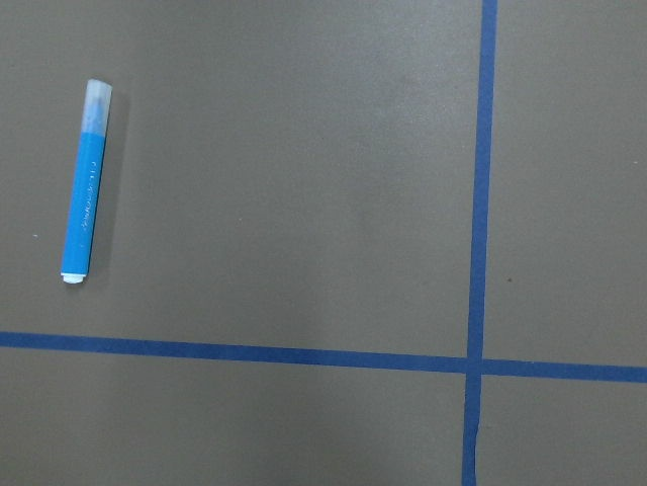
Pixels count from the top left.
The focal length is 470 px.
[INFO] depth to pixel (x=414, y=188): 31.3 centimetres
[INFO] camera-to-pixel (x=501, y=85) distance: 31.6 centimetres
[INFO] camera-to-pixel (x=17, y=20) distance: 32.5 centimetres
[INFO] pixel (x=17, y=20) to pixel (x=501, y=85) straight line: 33.9 centimetres
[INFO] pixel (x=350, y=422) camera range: 30.3 centimetres
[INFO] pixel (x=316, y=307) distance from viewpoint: 30.9 centimetres
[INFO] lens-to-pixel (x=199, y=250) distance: 31.2 centimetres
